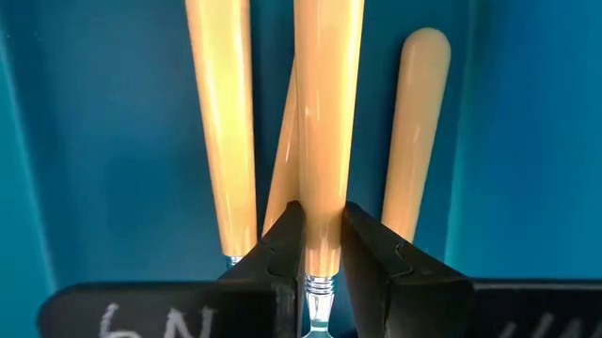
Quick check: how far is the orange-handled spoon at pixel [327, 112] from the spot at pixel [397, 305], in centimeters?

5.2 cm

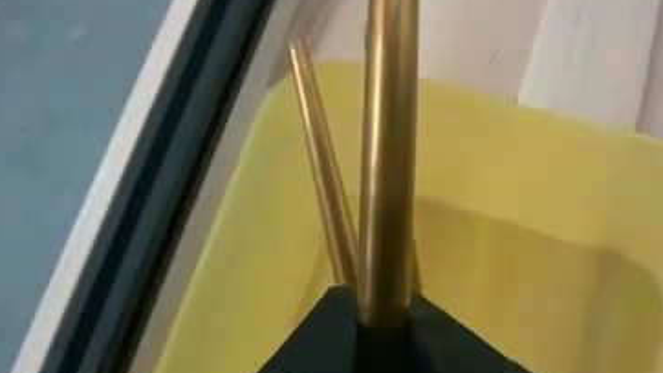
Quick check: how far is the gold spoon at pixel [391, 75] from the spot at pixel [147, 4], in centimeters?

131.1 cm

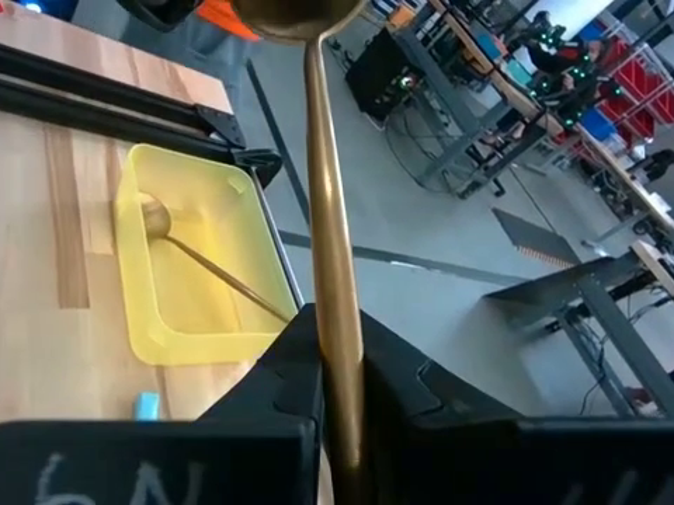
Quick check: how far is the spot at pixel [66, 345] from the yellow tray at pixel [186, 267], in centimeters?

13.1 cm

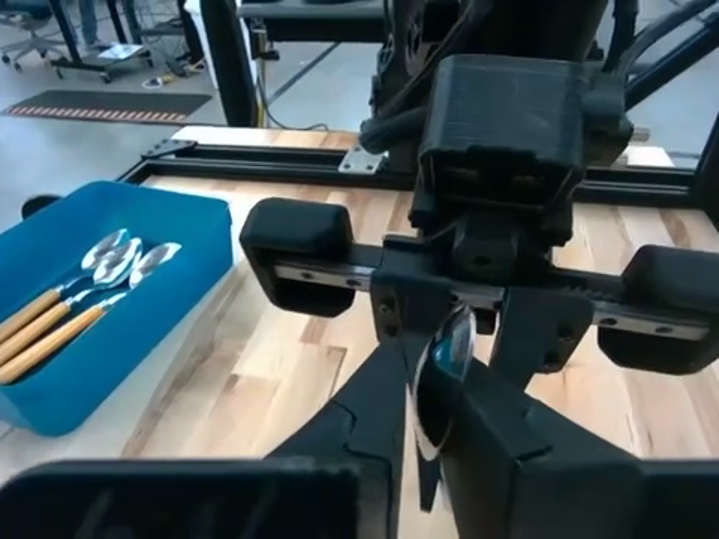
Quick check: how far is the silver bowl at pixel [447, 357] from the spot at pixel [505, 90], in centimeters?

8.9 cm

